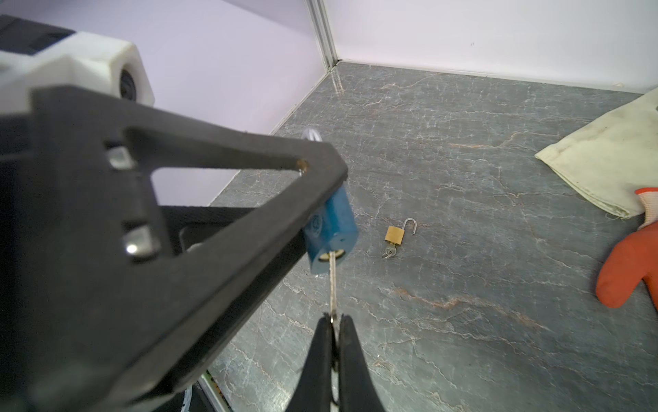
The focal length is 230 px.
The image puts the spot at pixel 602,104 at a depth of 38 centimetres.
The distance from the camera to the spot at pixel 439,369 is 27 centimetres.
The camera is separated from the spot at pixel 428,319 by 30 centimetres.
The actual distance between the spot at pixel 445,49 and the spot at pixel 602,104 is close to 30 centimetres.
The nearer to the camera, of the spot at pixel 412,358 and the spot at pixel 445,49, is the spot at pixel 412,358.
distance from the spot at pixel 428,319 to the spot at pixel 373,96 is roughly 47 centimetres
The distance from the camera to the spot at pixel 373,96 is 57 centimetres.
